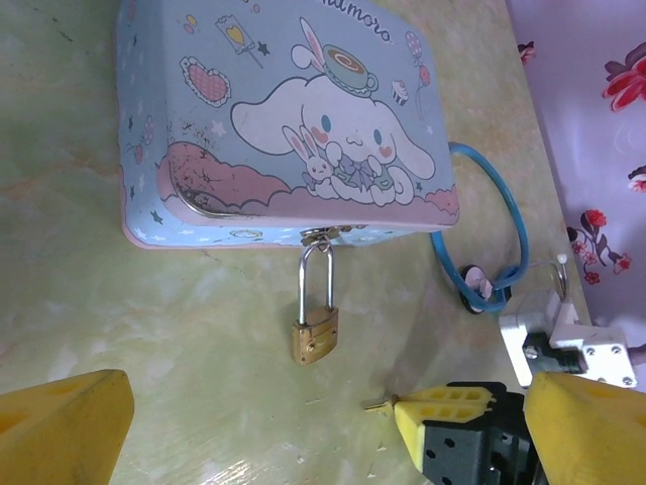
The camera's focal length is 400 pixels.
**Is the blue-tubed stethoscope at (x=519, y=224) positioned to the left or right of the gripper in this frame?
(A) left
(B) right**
B

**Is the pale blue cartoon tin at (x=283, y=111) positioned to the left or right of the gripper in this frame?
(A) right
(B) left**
B

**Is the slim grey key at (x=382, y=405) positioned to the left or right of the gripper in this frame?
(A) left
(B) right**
B

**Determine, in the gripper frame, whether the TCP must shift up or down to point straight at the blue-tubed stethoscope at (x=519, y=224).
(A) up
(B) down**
B

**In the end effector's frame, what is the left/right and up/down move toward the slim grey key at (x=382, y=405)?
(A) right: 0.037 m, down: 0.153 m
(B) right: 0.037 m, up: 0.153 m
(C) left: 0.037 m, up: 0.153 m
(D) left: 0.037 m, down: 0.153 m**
A

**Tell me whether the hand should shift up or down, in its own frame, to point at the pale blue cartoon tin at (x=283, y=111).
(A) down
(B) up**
B

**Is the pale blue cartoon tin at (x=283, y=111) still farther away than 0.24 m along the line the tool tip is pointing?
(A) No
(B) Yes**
A

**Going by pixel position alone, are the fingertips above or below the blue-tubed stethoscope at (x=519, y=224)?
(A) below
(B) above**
A

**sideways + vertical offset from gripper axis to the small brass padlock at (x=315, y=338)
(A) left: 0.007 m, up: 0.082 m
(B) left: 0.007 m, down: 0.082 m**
B

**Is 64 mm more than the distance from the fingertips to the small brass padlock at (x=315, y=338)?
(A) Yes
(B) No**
B

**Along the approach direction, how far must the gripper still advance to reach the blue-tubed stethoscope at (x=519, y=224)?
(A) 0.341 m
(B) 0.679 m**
A

